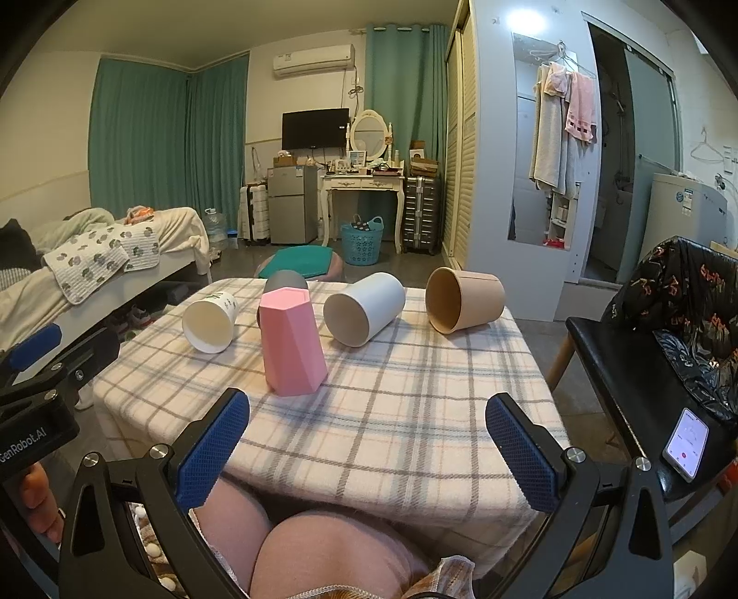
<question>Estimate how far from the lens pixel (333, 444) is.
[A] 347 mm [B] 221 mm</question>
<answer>B</answer>
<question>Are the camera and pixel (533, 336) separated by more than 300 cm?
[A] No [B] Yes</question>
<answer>A</answer>
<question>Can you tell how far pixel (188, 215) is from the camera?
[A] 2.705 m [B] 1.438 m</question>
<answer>B</answer>
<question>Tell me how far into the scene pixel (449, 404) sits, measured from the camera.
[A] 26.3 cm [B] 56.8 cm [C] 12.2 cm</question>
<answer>A</answer>
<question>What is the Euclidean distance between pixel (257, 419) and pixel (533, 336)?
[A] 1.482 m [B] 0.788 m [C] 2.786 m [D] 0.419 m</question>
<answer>A</answer>
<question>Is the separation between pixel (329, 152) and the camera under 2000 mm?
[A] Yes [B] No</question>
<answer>B</answer>
